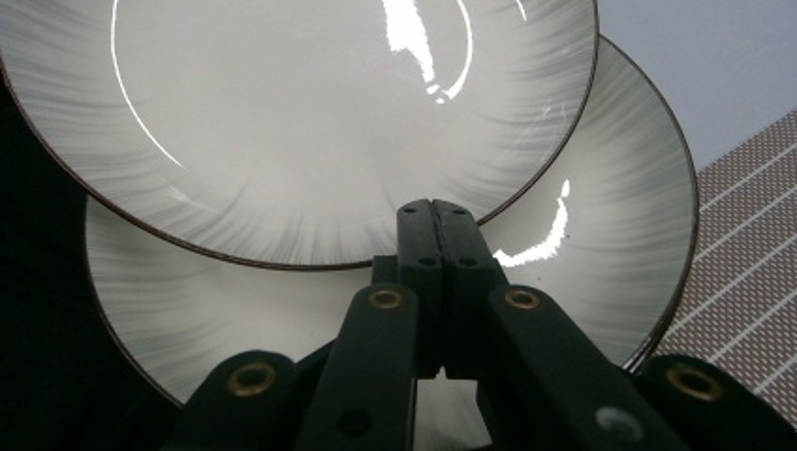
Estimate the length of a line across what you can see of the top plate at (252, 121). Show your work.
True size ≈ 15.2 cm
Edges: (40, 134), (568, 134)
Size in pixels = 568 − 40 = 528 px
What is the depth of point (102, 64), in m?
0.133
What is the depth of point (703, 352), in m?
0.126
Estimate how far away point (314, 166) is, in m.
0.154
